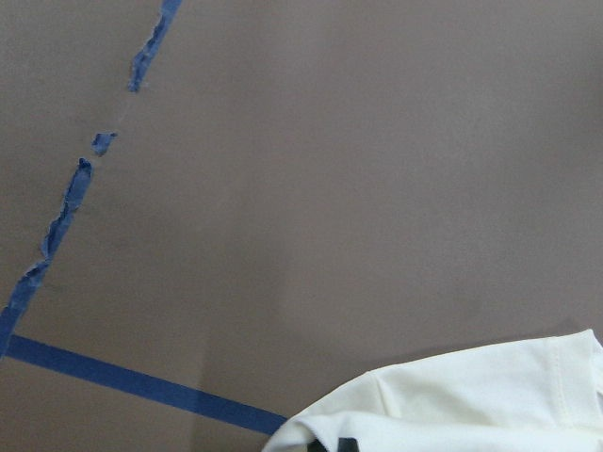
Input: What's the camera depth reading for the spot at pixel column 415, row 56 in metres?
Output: roughly 0.287 m
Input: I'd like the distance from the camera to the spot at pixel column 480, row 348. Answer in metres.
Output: roughly 0.237 m
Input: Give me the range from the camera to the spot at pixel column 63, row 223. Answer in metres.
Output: roughly 0.219 m
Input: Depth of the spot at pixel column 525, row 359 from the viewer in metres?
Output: roughly 0.240 m
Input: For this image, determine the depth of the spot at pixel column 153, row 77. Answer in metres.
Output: roughly 0.250 m
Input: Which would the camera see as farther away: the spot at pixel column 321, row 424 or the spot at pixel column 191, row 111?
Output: the spot at pixel column 191, row 111
